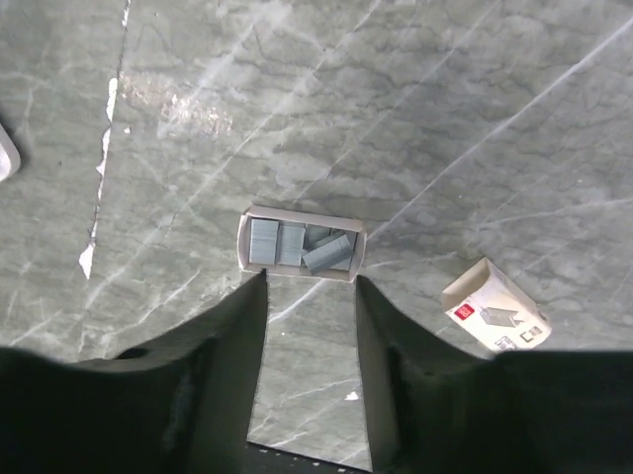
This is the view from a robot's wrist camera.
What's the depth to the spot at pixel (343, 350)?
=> 9.3 in.
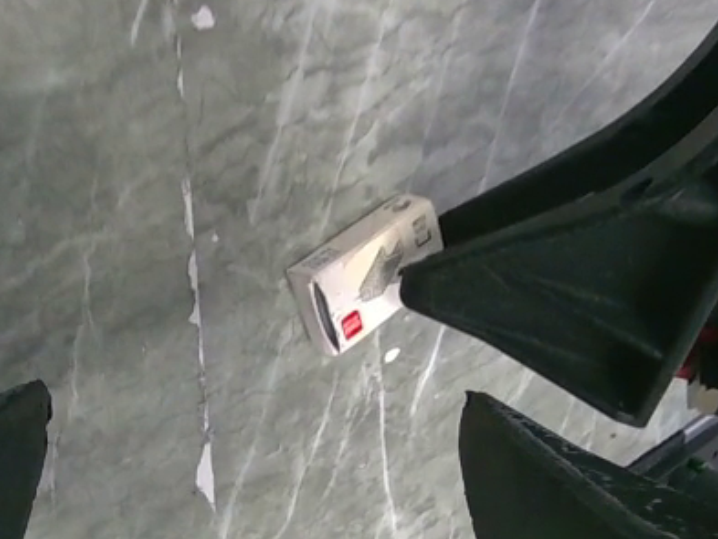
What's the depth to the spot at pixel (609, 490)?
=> 3.7 in.
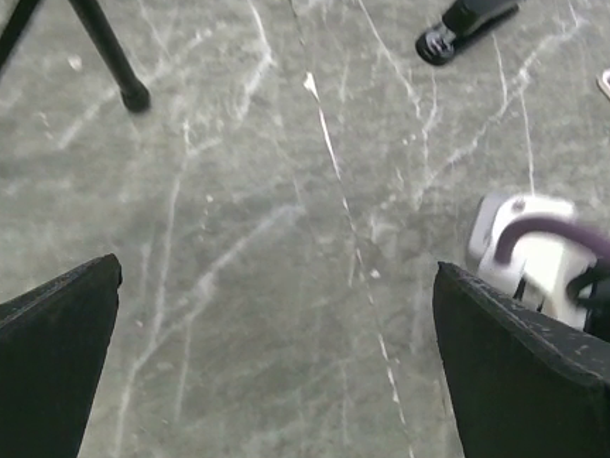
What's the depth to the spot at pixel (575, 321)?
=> 11.2 in.
